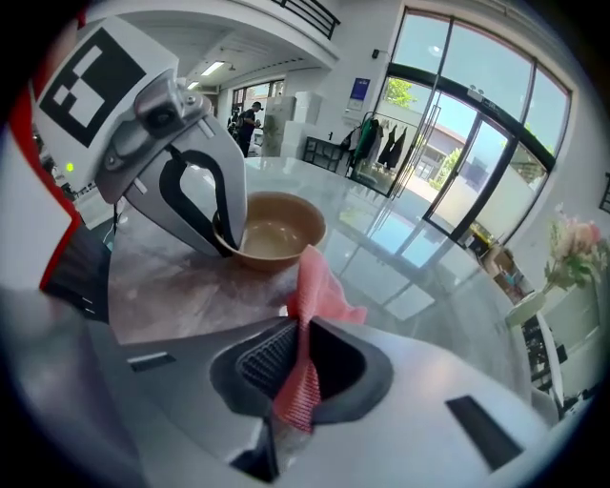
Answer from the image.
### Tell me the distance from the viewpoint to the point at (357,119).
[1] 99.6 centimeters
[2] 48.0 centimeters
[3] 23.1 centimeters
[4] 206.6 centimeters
[4]

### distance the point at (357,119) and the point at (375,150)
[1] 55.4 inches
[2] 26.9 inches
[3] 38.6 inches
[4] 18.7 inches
[2]

